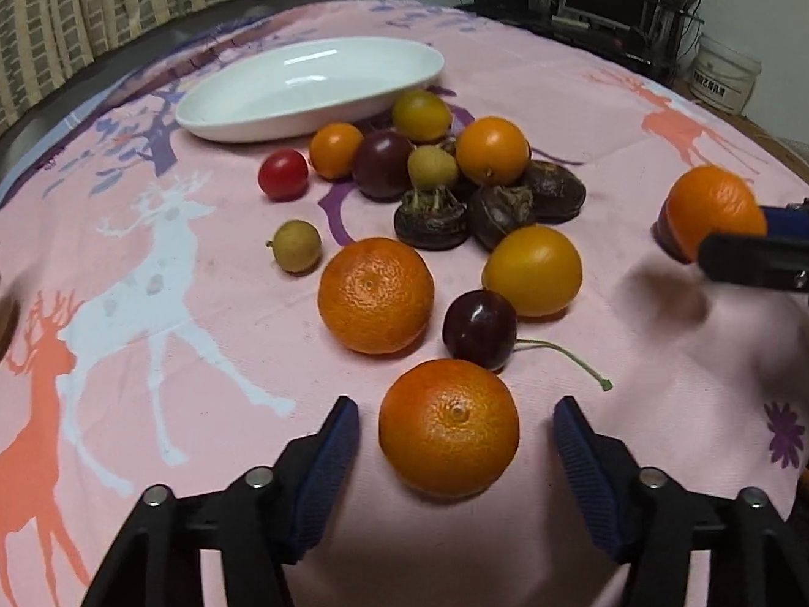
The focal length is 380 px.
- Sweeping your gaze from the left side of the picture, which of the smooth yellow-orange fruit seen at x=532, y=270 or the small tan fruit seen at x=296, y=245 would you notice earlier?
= the small tan fruit
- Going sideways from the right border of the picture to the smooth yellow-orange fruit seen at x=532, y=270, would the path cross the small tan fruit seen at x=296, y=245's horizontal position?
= no
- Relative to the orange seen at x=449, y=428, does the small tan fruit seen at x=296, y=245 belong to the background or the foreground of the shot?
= the background
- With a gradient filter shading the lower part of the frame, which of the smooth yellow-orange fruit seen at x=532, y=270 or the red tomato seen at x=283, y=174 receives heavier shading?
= the smooth yellow-orange fruit
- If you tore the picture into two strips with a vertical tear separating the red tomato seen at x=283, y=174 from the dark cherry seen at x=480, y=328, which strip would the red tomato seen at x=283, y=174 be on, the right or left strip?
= left
